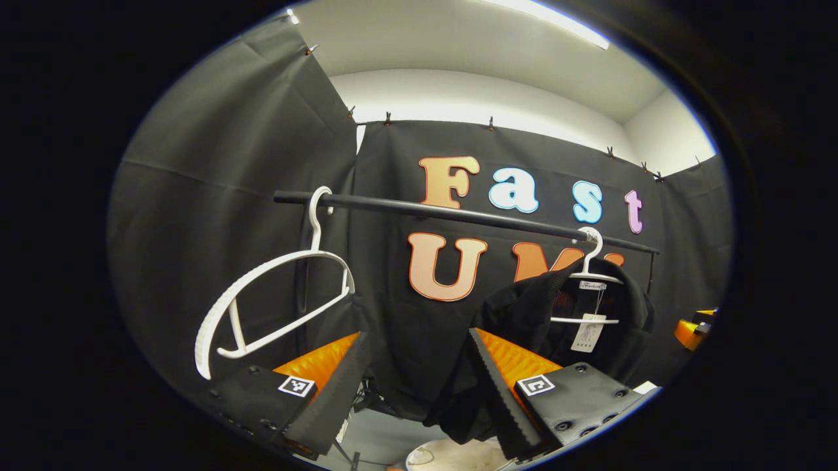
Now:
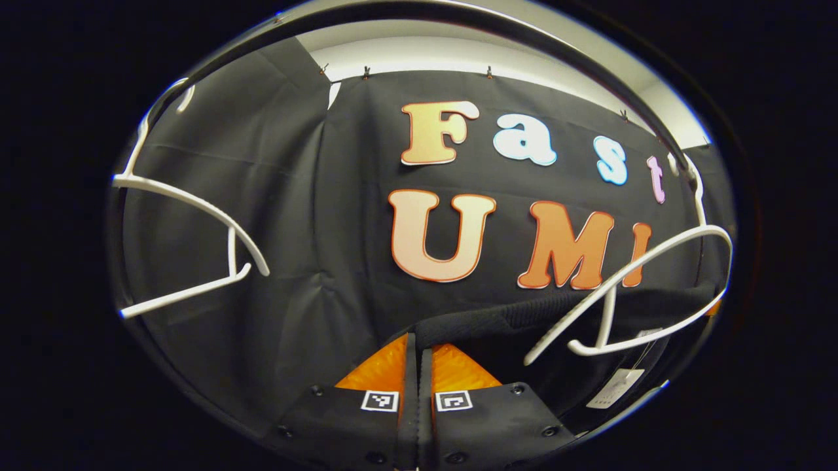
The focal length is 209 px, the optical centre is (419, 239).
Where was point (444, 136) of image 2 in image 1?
[451, 190]
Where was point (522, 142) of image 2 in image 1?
[511, 194]
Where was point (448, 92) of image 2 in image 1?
[456, 146]
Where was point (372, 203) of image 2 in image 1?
[394, 240]
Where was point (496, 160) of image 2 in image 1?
[490, 210]
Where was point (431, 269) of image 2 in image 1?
[438, 291]
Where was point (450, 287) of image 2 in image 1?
[452, 305]
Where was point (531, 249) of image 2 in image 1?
[513, 278]
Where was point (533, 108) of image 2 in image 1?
[524, 160]
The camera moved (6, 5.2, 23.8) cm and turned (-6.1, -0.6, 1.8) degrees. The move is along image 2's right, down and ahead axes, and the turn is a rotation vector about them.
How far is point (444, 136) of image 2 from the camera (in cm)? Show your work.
In image 1: (451, 190)
Lens distortion: too large to triangulate
Depth ≈ 65.8 cm
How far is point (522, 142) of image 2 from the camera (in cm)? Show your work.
In image 1: (511, 194)
Lens distortion: too large to triangulate
Depth ≈ 61.3 cm
